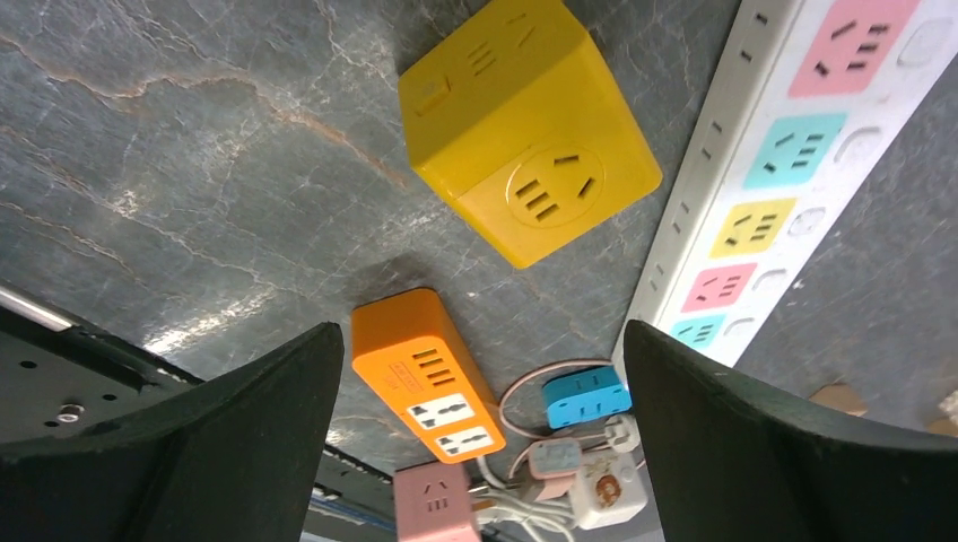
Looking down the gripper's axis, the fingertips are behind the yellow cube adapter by 3.2 centimeters.
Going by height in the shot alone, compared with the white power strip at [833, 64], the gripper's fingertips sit lower.
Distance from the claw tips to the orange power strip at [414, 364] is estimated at 11.1 centimeters.
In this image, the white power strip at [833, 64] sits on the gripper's right.
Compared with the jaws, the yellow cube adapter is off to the right.
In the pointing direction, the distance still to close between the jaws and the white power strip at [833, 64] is 8.4 centimeters.
